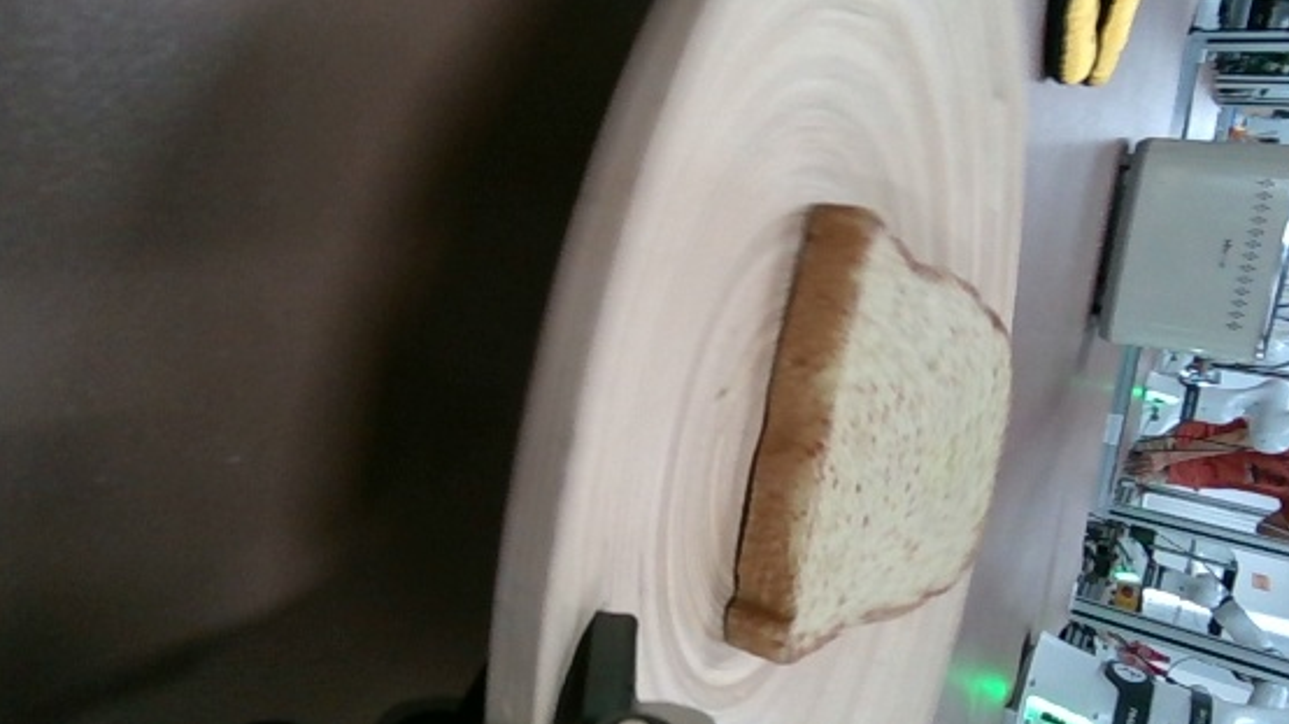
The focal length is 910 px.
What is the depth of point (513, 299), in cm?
16.5
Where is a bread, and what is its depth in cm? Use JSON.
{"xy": [887, 389], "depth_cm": 25.6}
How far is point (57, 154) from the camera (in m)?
0.097
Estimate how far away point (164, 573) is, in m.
0.116
